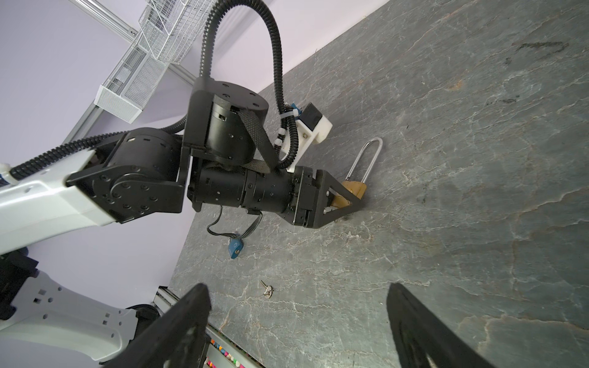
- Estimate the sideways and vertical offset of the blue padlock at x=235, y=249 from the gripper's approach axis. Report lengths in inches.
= left: 5.5, then down: 10.4
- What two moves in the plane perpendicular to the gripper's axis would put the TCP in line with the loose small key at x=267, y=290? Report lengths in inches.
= left: 2.1, then down: 9.9
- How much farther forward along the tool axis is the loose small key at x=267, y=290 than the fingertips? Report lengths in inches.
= 7.3
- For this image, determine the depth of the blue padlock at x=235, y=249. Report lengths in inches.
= 18.6
